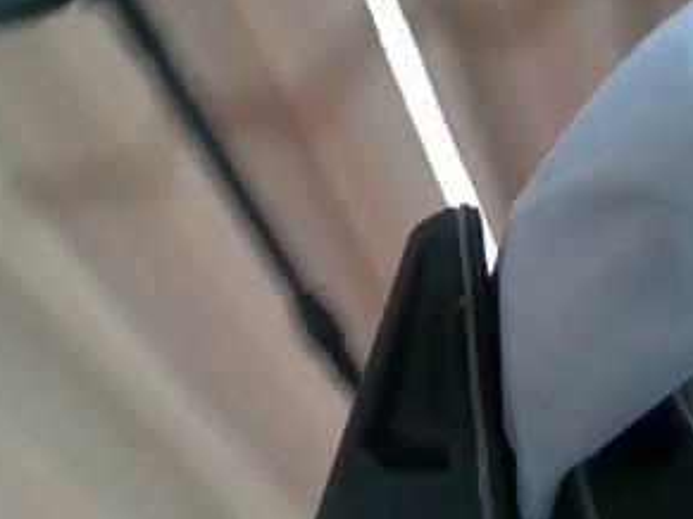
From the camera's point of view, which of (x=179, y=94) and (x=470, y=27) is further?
(x=470, y=27)

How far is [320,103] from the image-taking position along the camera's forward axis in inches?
30.57

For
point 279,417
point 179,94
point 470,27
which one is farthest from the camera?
point 279,417

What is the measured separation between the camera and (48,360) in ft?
3.185

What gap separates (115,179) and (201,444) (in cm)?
43.2

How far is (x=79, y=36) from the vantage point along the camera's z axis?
0.723 meters

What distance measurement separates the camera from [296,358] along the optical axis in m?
0.996

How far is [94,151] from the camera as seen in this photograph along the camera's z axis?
796 millimetres

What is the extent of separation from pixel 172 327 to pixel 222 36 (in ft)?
1.215

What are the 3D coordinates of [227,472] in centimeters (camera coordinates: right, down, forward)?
(-16.8, 30.6, 113.3)

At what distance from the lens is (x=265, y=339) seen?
97.8cm

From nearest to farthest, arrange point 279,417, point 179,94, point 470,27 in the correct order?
point 179,94, point 470,27, point 279,417

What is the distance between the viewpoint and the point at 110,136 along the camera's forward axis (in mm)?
789

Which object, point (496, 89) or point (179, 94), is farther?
point (496, 89)

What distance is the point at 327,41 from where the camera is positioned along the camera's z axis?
732mm

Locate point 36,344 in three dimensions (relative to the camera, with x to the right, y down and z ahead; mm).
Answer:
(-360, 100, 953)

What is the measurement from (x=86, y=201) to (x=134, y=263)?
9.0 cm

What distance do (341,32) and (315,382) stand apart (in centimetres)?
47.8

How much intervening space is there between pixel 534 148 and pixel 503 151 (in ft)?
0.121

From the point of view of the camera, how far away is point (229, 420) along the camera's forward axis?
1055mm

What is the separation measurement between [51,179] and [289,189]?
23.2 cm

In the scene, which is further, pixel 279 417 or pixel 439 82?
pixel 279 417

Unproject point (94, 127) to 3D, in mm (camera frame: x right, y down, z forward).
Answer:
(-241, -127, 781)
